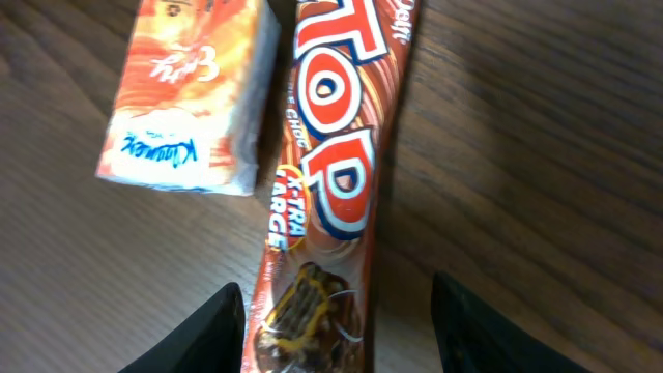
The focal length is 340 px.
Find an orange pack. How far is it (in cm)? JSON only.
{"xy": [194, 84], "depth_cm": 11.0}
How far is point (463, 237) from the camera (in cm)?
12.4
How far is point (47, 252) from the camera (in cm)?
14.4
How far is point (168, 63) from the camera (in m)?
0.117
